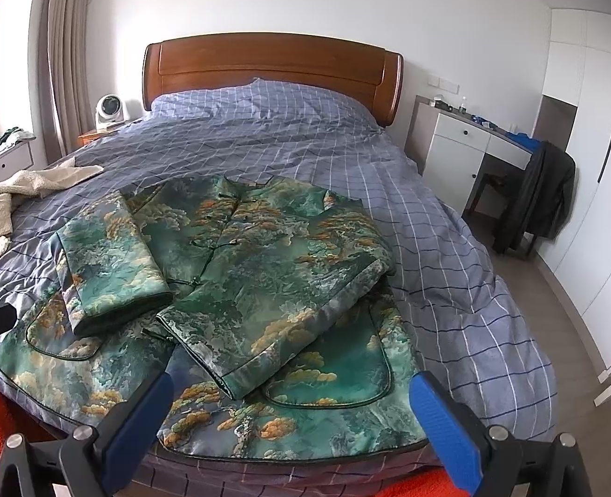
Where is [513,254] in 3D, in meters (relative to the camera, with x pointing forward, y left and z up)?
(1.709, -1.536, 0.010)

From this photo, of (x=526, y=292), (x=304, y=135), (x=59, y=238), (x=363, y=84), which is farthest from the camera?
(x=363, y=84)

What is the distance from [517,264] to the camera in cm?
162.6

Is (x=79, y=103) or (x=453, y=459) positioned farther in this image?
(x=79, y=103)

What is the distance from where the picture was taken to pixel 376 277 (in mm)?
347

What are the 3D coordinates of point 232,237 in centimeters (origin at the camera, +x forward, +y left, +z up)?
(45.8, 11.8, 1.9)

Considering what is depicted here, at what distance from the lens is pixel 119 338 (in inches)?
10.72

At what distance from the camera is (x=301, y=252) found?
0.401 metres

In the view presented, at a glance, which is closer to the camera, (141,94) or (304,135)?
(304,135)

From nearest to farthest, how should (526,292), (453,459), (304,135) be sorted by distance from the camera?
1. (453,459)
2. (304,135)
3. (526,292)

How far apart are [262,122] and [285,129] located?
0.591ft

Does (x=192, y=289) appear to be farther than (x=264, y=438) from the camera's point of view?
Yes

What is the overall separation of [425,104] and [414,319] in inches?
70.79

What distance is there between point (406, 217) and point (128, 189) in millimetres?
671

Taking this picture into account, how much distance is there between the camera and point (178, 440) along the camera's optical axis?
191mm

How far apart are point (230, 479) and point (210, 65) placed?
209.1cm

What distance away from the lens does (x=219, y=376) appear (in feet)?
0.762

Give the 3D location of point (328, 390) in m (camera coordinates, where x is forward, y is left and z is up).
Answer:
(0.251, -0.023, -0.136)

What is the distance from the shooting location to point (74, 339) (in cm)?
24.9

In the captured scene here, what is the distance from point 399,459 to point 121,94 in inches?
103.60

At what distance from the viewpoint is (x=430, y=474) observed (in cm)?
23.5

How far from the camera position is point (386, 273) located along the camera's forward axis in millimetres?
376

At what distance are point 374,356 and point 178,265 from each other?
0.289 meters
